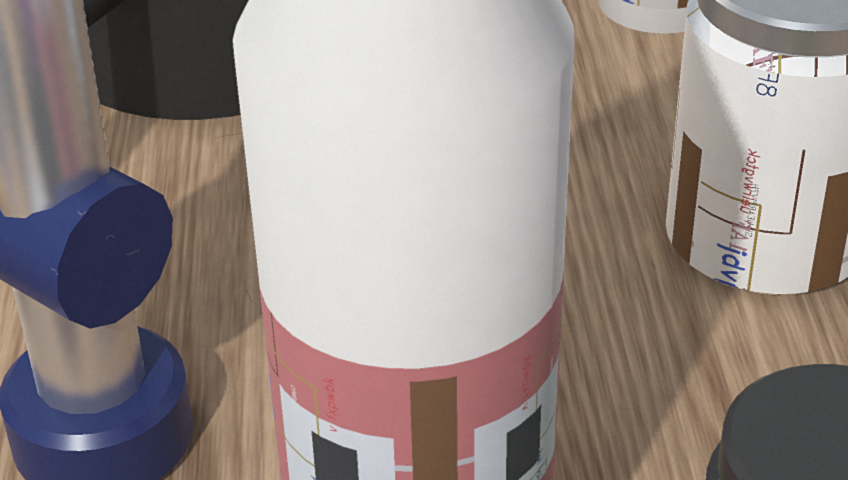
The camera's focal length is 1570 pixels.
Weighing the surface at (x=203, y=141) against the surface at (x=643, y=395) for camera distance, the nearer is the surface at (x=643, y=395).
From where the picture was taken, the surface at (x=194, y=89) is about 77.9 cm away.
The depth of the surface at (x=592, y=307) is 67.4 cm.
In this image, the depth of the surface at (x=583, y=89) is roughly 80.6 cm.
